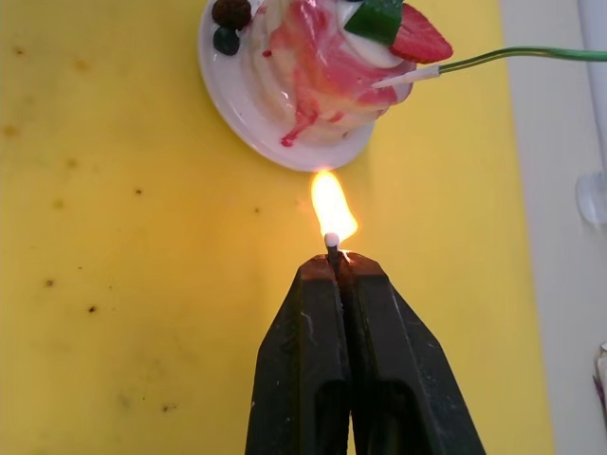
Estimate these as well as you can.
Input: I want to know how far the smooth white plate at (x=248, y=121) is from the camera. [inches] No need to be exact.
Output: Approximately 8 inches.
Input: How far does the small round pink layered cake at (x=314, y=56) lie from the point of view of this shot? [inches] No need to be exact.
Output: Estimated at 6 inches.
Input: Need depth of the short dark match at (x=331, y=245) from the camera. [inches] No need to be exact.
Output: I'd say 4 inches.
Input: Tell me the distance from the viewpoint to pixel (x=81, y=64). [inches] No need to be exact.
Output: It's roughly 6 inches from the lens.
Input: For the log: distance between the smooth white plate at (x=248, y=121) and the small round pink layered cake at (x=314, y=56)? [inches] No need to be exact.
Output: Around 2 inches, point to point.
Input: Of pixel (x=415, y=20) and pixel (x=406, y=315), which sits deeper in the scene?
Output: Pixel (x=415, y=20), by depth.
